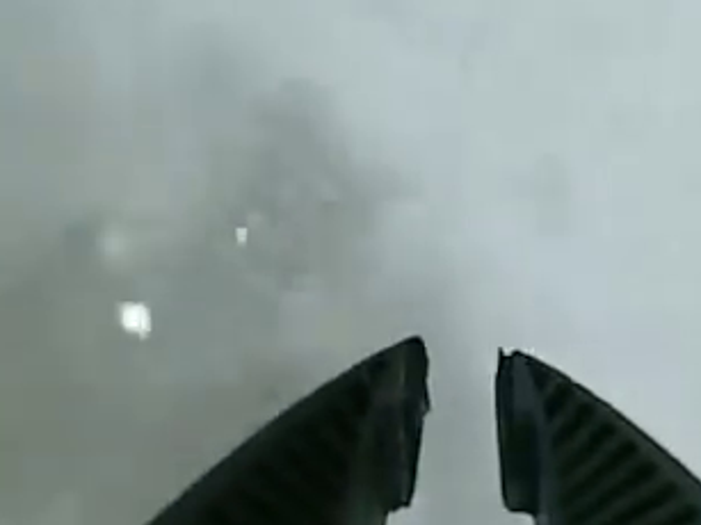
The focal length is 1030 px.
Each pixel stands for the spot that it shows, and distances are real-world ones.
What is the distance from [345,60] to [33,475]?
70 millimetres

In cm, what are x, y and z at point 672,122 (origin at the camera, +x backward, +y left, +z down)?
(-12.8, -4.1, -1.8)

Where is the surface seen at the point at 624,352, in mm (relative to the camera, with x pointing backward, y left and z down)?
(-135, -36, 12)

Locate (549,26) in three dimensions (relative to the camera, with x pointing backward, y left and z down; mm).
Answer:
(-128, -25, -30)

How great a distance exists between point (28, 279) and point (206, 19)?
0.04 metres

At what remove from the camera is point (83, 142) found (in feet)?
0.45

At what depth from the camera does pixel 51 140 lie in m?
0.14

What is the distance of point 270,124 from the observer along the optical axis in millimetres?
134

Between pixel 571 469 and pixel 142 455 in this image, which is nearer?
pixel 571 469

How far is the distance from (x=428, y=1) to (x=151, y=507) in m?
0.08

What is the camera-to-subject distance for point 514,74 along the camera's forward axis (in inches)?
5.09

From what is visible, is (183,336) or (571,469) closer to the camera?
(571,469)

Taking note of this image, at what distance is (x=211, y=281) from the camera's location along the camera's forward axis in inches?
5.48

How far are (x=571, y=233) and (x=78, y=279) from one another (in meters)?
0.07

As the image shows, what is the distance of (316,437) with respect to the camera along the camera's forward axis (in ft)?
0.38

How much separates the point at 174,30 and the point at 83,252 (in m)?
0.03

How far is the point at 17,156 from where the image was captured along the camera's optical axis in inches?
5.46

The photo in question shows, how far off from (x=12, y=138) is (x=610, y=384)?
0.274 ft

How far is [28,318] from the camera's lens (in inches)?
5.63

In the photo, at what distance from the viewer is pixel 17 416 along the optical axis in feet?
0.48
